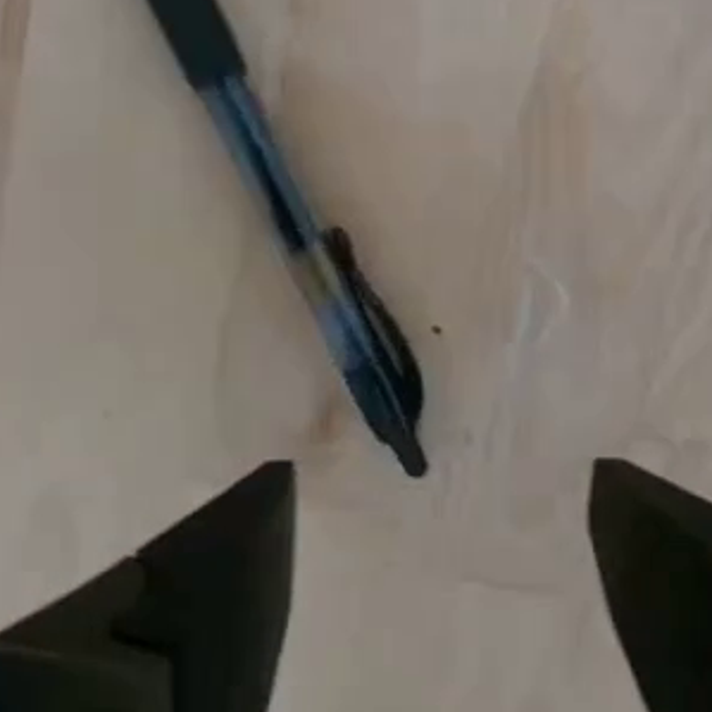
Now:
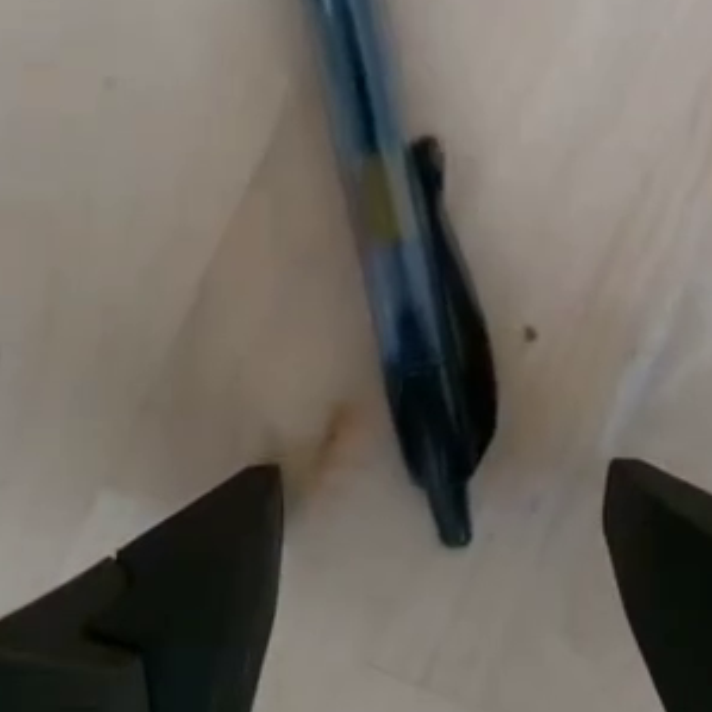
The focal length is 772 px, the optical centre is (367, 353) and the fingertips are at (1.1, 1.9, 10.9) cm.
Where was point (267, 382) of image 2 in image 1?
[275, 393]
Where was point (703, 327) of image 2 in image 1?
[554, 298]
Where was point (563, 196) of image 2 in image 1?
[436, 236]
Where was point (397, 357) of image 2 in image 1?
[351, 364]
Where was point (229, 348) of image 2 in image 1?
[247, 376]
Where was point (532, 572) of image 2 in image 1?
[479, 484]
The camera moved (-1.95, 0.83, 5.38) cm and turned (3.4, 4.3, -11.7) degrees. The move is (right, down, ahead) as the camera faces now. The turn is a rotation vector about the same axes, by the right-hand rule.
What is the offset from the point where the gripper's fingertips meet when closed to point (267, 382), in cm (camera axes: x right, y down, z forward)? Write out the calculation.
Match in image 1: (275, 393)
Lens distortion: small
Without the rotation = (275, 393) rotated by (-3.4, -4.3, 11.7) degrees = (204, 414)
Disparity in x = 204 - 267 = -63 px
Pixels from centre = 204 - 367 = -163 px
Depth = (focal length * move right - pixels from centre * move ahead) / disparity = (772 * (-1.95) - (-163) * 5.38) / (-63) = (-1505.4 - (-876.94)) / (-63) = -628.46 / (-63) = 10.0 cm
Right of the camera = (x - centre x) * depth / focal length = (267 - 367) * 10.0 / 772 = -1.3 cm
Down from the camera = (y - centre y) * depth / focal length = (382 - 353) * 10.0 / 772 = 0.4 cm
From the fingertips = (right, down, depth) - fingertips = (-1.3, 0.4, 10.0) - (1.1, 1.9, 10.9) = (-2.4, -1.5, -0.9) cm
Between the fingers? maybe
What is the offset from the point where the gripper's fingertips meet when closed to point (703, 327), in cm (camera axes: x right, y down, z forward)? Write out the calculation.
Match in image 1: (554, 298)
Lens distortion: small
Without the rotation = (554, 298) rotated by (-3.4, -4.3, 11.7) degrees = (496, 377)
Disparity in x = 496 - 703 = -207 px
Pixels from centre = 496 - 367 = 129 px
Depth = (focal length * move right - pixels from centre * move ahead) / disparity = (772 * (-1.95) - 129 * 5.38) / (-207) = (-1505.4 - 694.02) / (-207) = -2199.42 / (-207) = 10.6 cm
Right of the camera = (x - centre x) * depth / focal length = (703 - 367) * 10.6 / 772 = 4.6 cm
Down from the camera = (y - centre y) * depth / focal length = (327 - 353) * 10.6 / 772 = -0.4 cm
From the fingertips = (right, down, depth) - fingertips = (4.6, -0.4, 10.6) - (1.1, 1.9, 10.9) = (3.5, -2.3, -0.3) cm
Between the fingers? no
